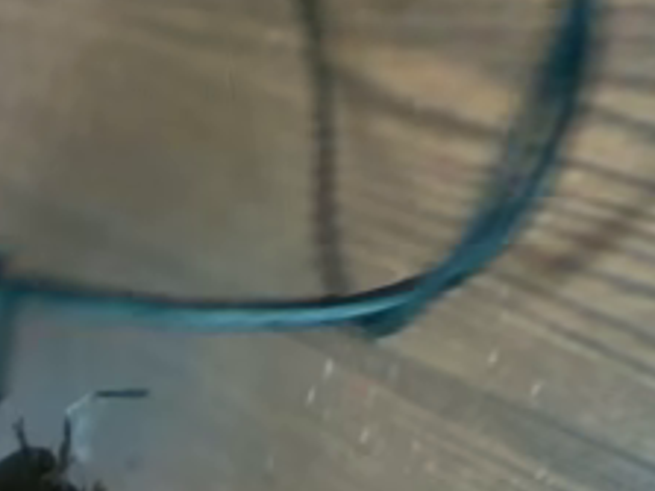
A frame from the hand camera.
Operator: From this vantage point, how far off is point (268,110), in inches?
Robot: 10.3
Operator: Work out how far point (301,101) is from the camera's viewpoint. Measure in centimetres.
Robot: 25.2
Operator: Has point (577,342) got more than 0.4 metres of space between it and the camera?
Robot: no
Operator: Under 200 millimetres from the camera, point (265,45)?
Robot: no
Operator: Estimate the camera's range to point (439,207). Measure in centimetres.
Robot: 22.2
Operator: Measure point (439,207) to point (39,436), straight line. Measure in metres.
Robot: 0.202
